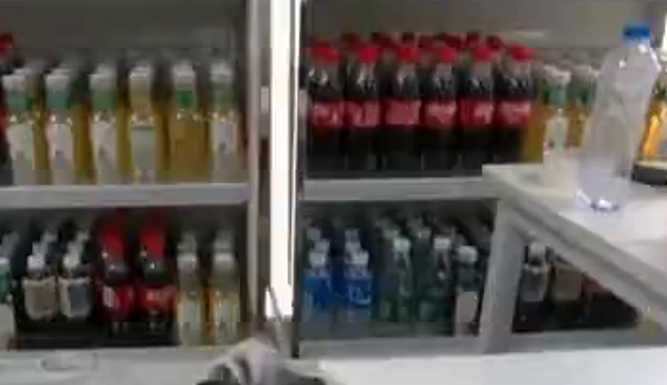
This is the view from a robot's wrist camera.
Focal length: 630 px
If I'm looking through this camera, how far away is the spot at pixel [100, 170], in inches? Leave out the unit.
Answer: 43.4
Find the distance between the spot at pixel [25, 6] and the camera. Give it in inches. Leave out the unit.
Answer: 52.0
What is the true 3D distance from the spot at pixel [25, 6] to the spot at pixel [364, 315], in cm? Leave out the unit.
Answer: 97.1
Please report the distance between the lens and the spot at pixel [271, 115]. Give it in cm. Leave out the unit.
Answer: 104.6
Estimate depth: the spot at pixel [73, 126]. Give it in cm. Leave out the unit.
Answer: 108.4
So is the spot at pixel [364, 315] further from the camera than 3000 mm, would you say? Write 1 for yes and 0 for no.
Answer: 0
